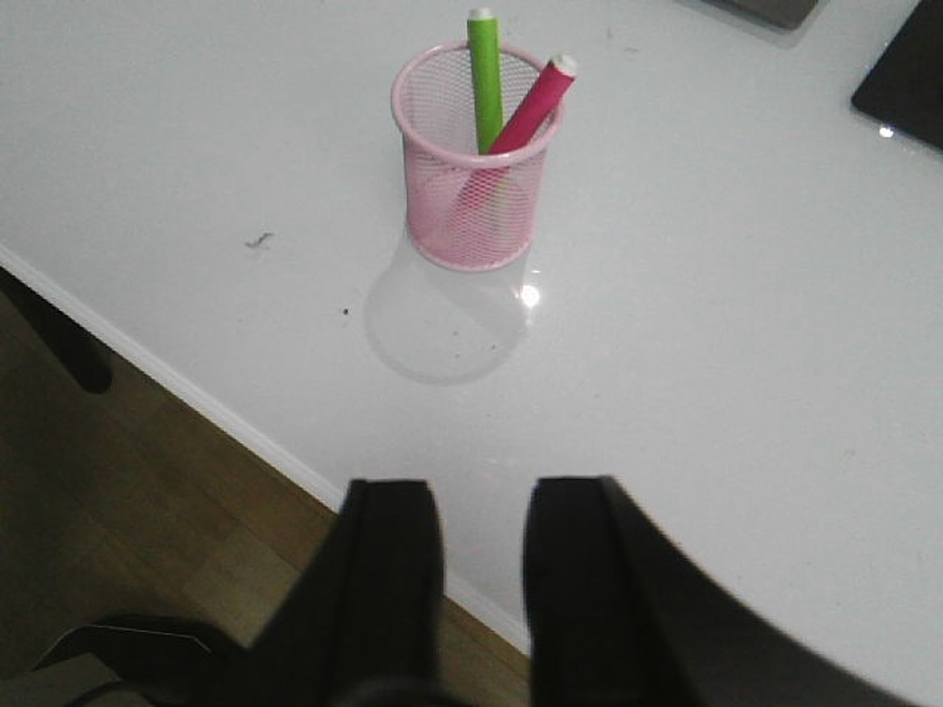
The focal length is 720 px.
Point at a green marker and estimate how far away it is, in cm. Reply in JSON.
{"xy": [489, 74], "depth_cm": 38.7}
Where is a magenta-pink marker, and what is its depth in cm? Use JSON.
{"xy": [557, 74], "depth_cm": 35.7}
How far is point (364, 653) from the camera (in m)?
0.078
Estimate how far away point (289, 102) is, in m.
0.505
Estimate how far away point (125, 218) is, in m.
0.451
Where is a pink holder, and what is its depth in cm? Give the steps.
Position in the image: (469, 199)
Edges: (403, 142), (539, 176)
Apparent span = √((539 - 403)² + (176 - 142)²) = 140 px
Physical span ≈ 7.4 cm
Distance from the camera = focal length · physical span / apparent span = 720 · 7.4 / 140 = 38.1 cm
